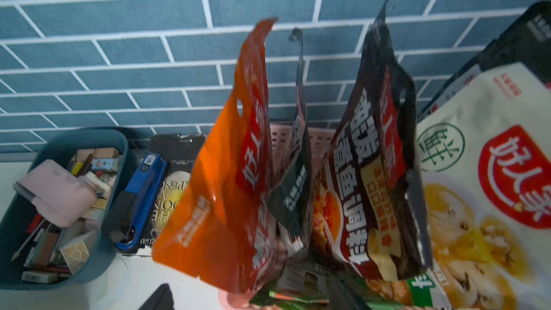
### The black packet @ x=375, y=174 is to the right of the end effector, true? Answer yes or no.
Yes

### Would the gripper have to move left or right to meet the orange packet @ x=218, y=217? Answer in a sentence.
To bring the tool in line with the orange packet @ x=218, y=217, nudge it left.

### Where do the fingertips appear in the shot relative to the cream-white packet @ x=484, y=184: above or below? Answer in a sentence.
The fingertips appear below the cream-white packet @ x=484, y=184 in the shot.

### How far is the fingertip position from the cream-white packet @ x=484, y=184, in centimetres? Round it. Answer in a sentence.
The distance from the fingertips to the cream-white packet @ x=484, y=184 is 24 centimetres.

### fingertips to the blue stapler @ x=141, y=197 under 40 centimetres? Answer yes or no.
Yes

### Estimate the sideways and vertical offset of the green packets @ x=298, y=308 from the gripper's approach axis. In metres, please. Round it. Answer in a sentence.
The alignment correction needed for the green packets @ x=298, y=308 in gripper coordinates is 0.05 metres to the right and 0.12 metres down.

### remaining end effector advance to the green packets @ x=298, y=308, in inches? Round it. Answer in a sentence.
The green packets @ x=298, y=308 lies ahead of the gripper tips, along the gripper axis, by 3 inches.

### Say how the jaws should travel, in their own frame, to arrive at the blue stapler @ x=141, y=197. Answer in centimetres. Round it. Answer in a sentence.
In gripper coordinates, the offset from the fingertips to the blue stapler @ x=141, y=197 is 17 centimetres to the left, 11 centimetres down and 23 centimetres forward.

